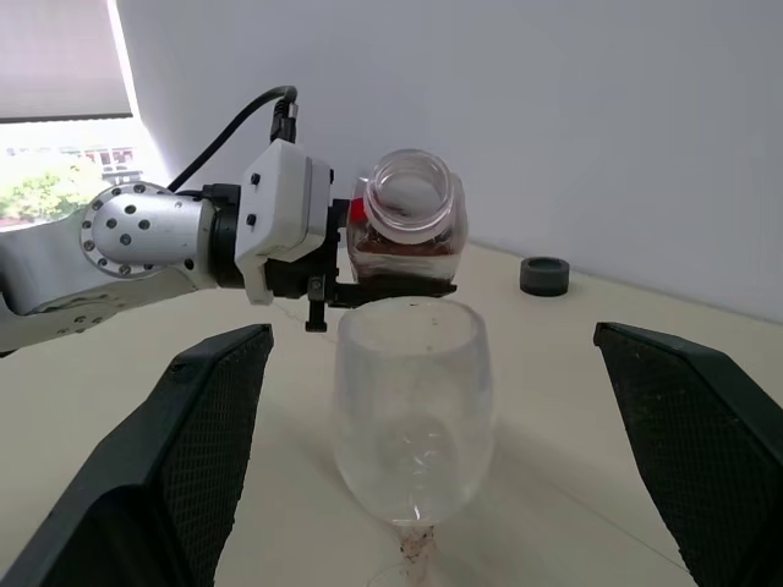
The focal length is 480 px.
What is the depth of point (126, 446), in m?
0.06
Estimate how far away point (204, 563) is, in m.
0.07
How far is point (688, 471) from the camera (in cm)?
7.3
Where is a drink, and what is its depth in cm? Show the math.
Location: (404, 252)
Edge pixels: (349, 216), (466, 216)
Apparent size = 466 - 349 = 117 px
Physical size ≈ 5.5 cm
Distance = focal length · physical size / apparent size = 480 · 5.5 / 117 = 22.6 cm
